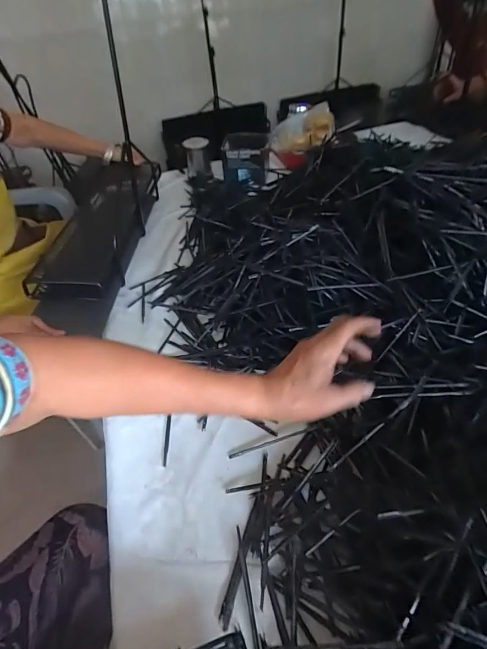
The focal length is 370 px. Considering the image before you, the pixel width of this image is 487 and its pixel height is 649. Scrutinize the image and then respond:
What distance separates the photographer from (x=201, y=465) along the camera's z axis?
20.06 inches

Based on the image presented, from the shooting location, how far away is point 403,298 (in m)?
0.628

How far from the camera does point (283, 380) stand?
36.5cm

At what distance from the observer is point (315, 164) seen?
38.41 inches

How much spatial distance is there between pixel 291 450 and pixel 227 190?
2.477 ft

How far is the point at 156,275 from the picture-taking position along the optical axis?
848 millimetres

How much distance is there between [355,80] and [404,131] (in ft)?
3.437

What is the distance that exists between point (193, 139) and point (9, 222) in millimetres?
621

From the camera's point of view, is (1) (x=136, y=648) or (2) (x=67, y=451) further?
(2) (x=67, y=451)

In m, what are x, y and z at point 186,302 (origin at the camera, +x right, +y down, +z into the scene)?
(-0.117, -0.046, 0.758)

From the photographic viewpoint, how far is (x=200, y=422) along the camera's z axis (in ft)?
1.826

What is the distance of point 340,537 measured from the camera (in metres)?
0.418

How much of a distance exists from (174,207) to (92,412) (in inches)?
34.56

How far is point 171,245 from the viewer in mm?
943

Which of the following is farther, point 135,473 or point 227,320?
point 227,320

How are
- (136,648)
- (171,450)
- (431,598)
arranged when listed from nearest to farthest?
(431,598) → (136,648) → (171,450)

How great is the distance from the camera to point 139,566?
1.381 ft

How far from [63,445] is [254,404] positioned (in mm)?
994

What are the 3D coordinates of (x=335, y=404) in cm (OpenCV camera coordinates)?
(9.0, 7.9, 36.2)

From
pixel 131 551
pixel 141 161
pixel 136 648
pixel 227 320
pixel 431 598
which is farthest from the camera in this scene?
pixel 141 161

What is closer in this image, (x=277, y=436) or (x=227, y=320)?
(x=277, y=436)

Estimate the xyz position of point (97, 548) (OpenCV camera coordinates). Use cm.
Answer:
(-17.9, 27.4, 45.2)

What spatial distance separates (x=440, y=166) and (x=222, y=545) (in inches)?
25.44
